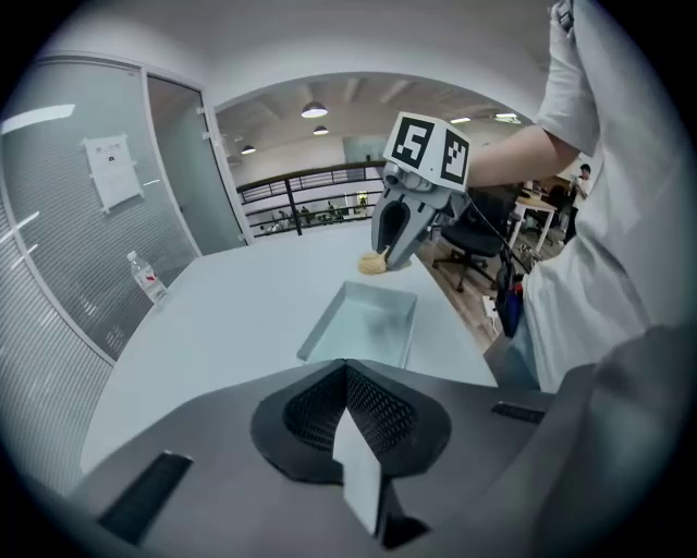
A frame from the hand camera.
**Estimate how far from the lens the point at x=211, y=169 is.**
51.8 inches

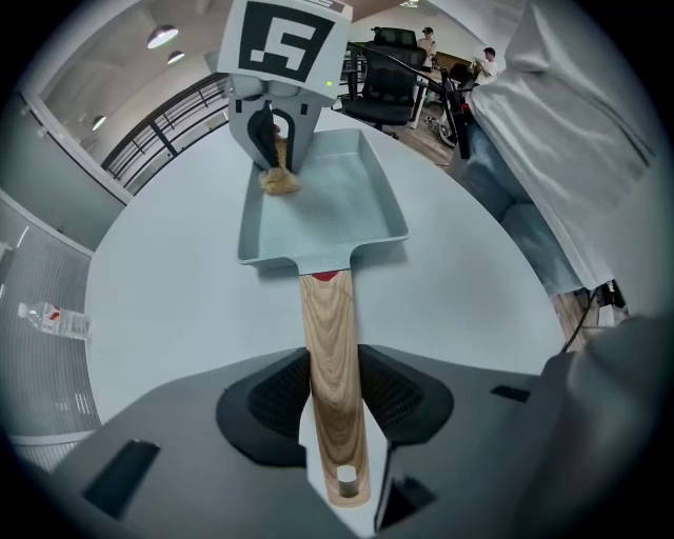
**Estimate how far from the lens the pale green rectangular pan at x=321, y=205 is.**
7.1 inches

